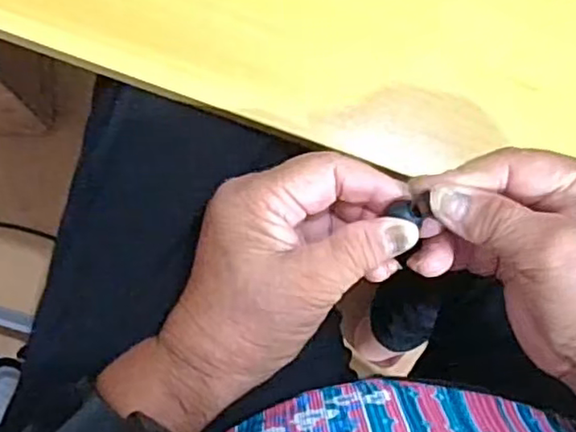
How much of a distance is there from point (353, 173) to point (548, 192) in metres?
0.086

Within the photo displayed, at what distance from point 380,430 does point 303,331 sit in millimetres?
53

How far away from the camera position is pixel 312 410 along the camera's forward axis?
279mm

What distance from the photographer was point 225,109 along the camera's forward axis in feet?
1.087

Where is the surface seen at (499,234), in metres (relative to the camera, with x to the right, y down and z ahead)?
(0.090, 0.009, 0.266)

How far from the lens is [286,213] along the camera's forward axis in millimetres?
283

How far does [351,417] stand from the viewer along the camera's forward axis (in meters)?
0.268

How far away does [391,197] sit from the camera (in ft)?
0.961

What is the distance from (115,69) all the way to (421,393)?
0.216 meters

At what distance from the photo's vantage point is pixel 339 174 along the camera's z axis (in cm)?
28.9

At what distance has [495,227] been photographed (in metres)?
0.267

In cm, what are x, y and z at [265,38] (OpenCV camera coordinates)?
(-1.0, -8.8, 34.2)

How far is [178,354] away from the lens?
268 mm

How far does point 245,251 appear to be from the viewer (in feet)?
0.889

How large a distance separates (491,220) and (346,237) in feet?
0.206

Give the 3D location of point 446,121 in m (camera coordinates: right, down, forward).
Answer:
(0.084, -0.048, 0.340)

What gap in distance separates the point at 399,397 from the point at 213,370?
0.087 meters
